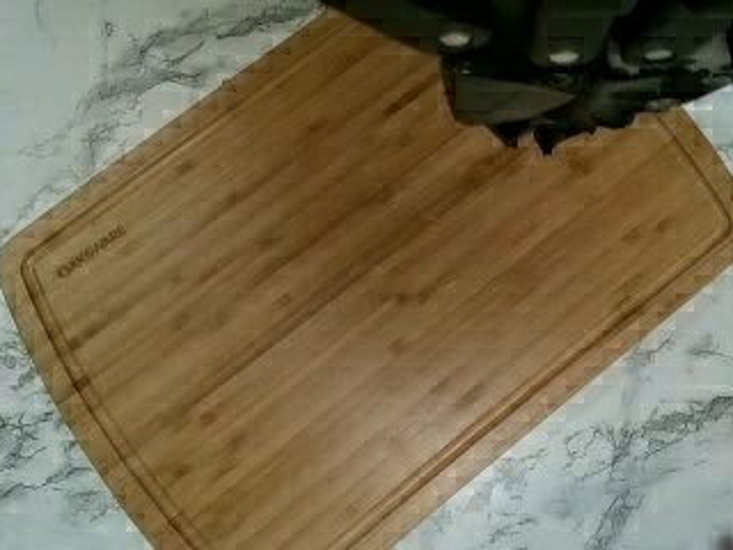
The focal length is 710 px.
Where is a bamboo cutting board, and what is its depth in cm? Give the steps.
Location: (365, 310)
Opposite edges: (234, 78), (505, 448)
Size in pixels = sqrt((505 - 234)^2 + (448 - 78)^2) = 459 px
Real size ≈ 29.5 cm
Distance from the camera = focal length * real size / size in pixels = 710 * 29.5 / 459 = 45.6 cm
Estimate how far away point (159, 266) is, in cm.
44.7
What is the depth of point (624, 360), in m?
0.44
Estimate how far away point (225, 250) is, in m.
0.45
